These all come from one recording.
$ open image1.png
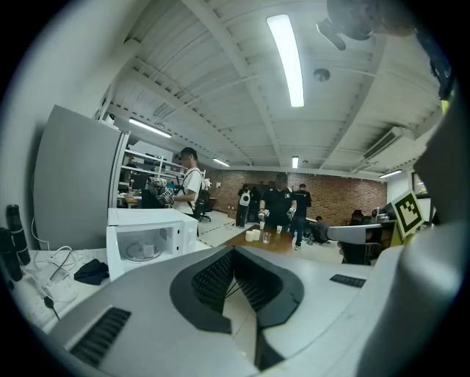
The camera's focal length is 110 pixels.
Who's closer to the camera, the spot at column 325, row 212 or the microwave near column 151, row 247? the microwave near column 151, row 247
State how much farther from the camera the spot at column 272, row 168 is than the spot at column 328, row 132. approx. 3.07m
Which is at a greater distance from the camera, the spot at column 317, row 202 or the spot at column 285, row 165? the spot at column 285, row 165
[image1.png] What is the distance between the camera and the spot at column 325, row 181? approx. 4.02m
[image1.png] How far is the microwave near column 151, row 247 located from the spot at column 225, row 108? approx. 2.59m
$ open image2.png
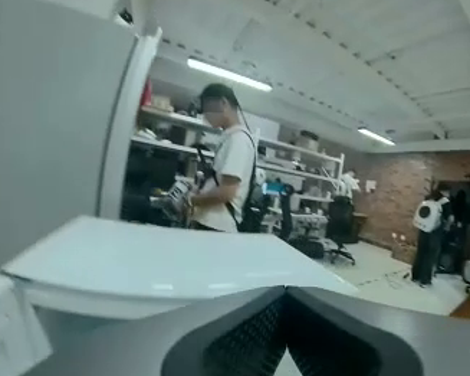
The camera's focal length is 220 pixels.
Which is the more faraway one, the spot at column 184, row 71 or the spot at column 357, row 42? the spot at column 184, row 71
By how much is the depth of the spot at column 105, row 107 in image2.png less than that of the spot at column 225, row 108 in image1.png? 1.53m
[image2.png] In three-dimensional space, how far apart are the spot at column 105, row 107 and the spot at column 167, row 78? approx. 3.45m
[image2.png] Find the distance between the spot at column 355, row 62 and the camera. approx. 2.22m
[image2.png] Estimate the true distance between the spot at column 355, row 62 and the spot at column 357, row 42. approx. 0.34m
